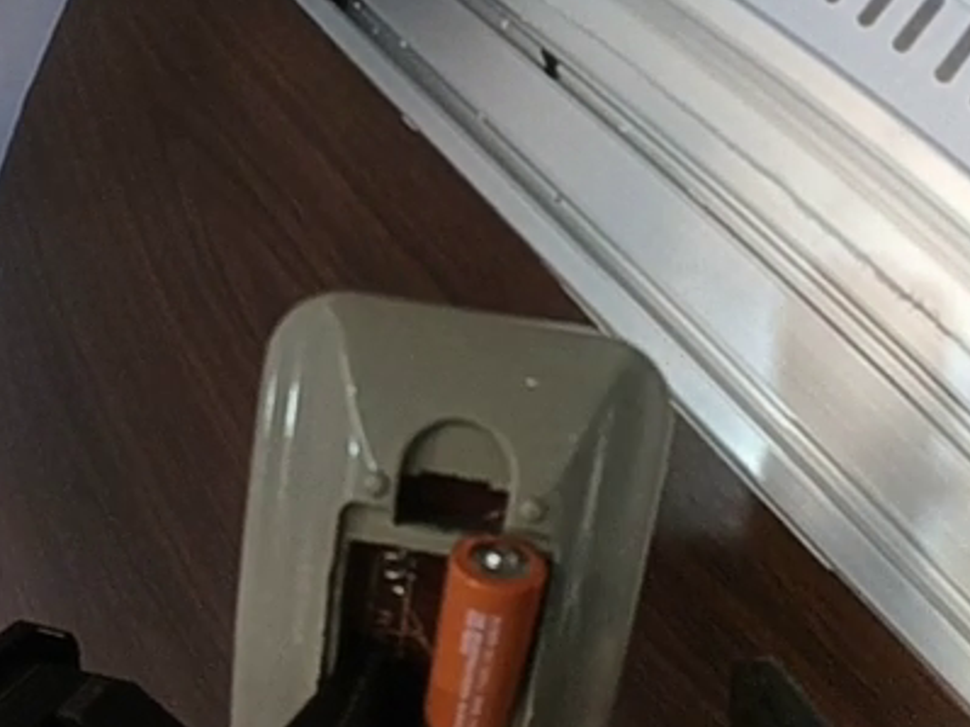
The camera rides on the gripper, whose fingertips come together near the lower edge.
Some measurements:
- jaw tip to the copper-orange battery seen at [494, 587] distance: 2.7 cm.
